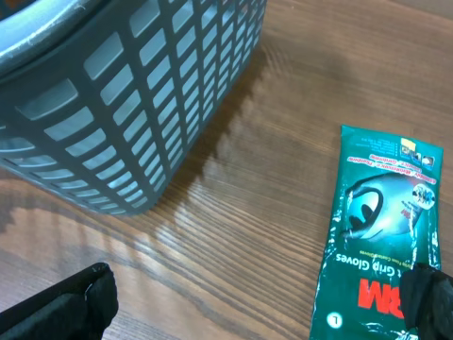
Only counting the approach direction, the teal packet is forward of the fingertip plane by 0.215m.
The sideways correction needed to align the end effector with the teal packet is 0.139m right.
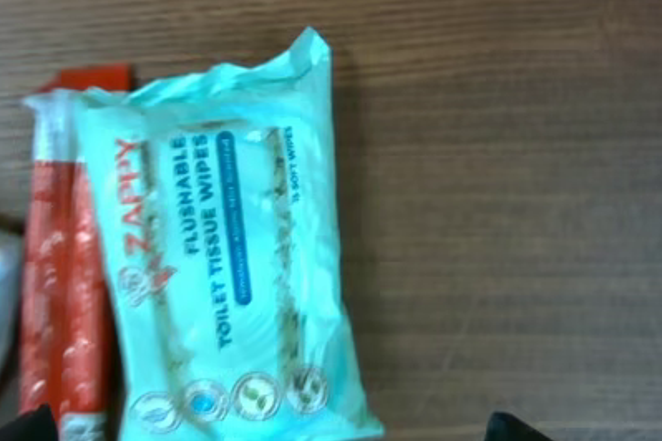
Only counting the approach direction, the teal packet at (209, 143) is forward of the fingertip plane by 0.073m.
The sideways correction needed to align the end effector with the teal packet is 0.016m left.
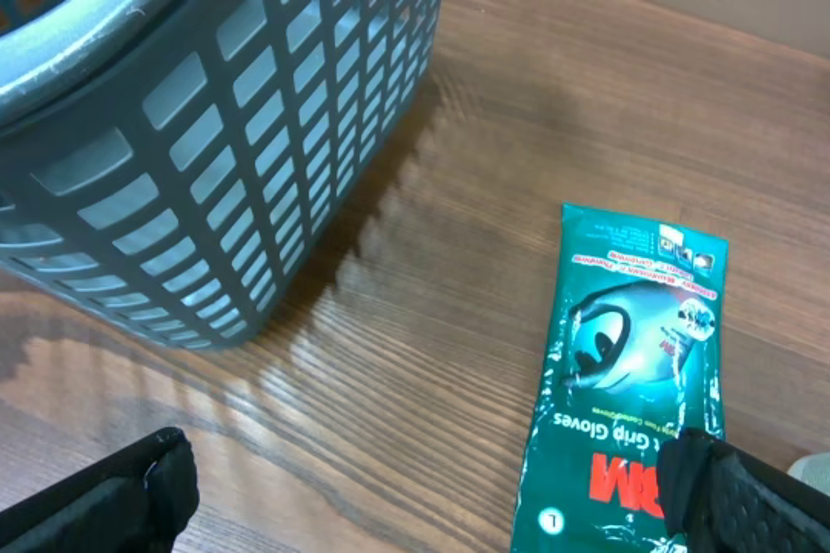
Only counting the approach direction, the basket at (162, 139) is forward of the fingertip plane by 0.096m.
The sideways correction needed to align the end effector with the basket is 0.090m left.
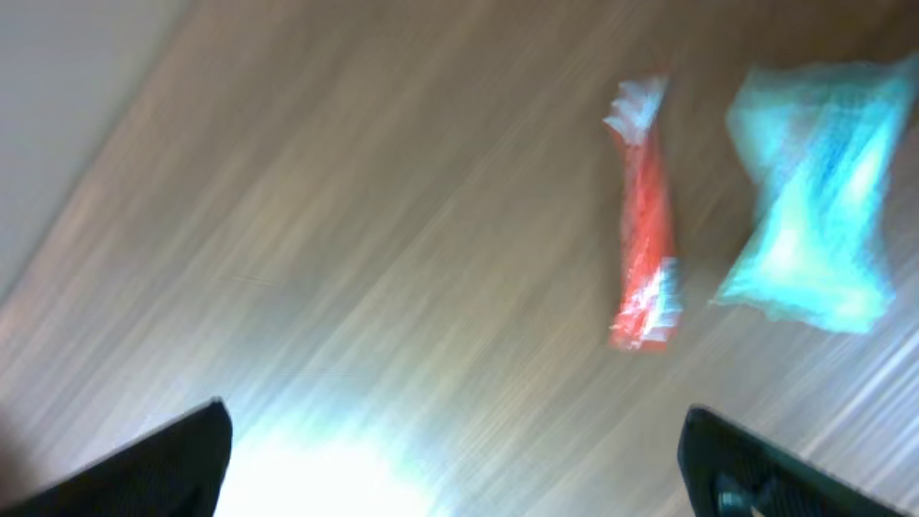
Only counting the approach direction, the red stick pack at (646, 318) is forward of the fingertip plane by 0.160m.
The sideways correction needed to align the end effector with the red stick pack is 0.111m right.
